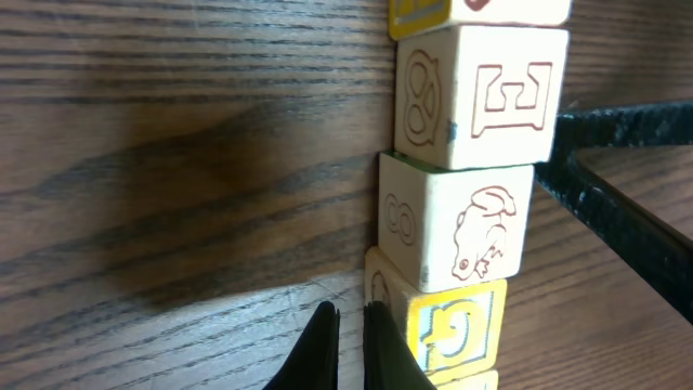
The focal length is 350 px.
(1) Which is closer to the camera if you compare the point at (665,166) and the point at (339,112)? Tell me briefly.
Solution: Going with the point at (339,112).
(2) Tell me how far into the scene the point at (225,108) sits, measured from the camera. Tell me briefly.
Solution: It's roughly 8.8 cm from the lens.
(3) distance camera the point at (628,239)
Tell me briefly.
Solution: The camera is 8.7 cm from the point at (628,239).
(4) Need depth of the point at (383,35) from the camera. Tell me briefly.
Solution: The camera is 9.5 cm from the point at (383,35).
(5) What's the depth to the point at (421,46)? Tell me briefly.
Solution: Estimated at 8.3 cm.
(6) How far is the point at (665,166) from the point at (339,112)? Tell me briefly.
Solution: It comes to 14.5 cm.
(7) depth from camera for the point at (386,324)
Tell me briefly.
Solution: I'd estimate 7.9 cm.
